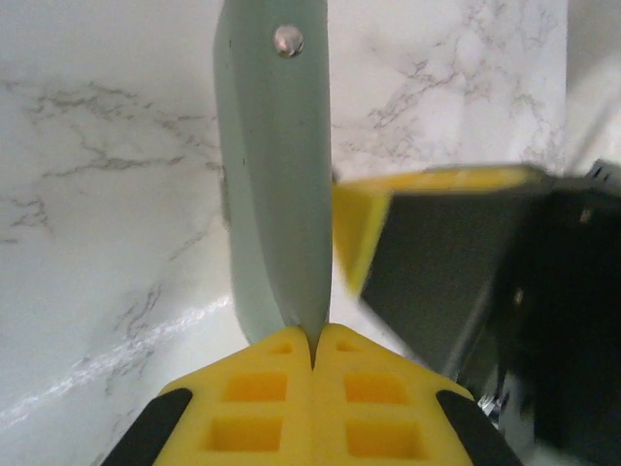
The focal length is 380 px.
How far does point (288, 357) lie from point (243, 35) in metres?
0.07

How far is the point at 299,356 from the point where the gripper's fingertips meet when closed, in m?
0.02

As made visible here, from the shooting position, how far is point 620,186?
0.09 meters

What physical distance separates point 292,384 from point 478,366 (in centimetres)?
6.6

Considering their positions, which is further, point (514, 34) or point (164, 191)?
point (514, 34)

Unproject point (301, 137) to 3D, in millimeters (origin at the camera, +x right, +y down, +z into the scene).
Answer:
(-2, -22, 88)

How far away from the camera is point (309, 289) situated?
95 mm

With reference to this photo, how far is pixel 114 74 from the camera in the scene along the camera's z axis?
130 millimetres

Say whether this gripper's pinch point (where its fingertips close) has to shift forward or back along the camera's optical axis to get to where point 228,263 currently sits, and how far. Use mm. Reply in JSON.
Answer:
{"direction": "forward", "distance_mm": 73}

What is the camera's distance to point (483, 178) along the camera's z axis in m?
0.11

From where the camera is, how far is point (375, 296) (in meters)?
0.11

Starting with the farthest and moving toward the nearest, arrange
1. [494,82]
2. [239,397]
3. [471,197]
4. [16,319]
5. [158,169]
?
1. [494,82]
2. [158,169]
3. [16,319]
4. [471,197]
5. [239,397]

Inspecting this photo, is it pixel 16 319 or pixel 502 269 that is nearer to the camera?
pixel 502 269

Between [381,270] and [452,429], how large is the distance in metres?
0.06

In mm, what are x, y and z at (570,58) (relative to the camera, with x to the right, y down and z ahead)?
(346, -229, 498)

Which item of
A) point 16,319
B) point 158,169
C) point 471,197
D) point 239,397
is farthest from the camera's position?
point 158,169

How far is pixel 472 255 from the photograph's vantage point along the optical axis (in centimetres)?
9.4

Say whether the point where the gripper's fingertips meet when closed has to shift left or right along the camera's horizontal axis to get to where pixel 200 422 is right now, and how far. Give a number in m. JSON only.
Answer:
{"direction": "left", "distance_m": 0.017}

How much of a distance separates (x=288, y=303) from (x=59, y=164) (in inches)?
3.50

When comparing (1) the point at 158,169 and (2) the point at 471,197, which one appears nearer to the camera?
(2) the point at 471,197

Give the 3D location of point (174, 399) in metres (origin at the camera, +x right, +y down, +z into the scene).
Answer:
(-0.022, 0.027, 0.060)

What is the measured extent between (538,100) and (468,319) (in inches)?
15.29

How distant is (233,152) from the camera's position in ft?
0.52

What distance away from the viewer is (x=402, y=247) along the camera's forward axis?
0.336 ft

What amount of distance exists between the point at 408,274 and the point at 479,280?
18 millimetres

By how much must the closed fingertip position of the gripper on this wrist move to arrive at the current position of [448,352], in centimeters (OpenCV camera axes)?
(3.8, 0.4, 0.9)

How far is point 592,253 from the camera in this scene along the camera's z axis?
83 millimetres
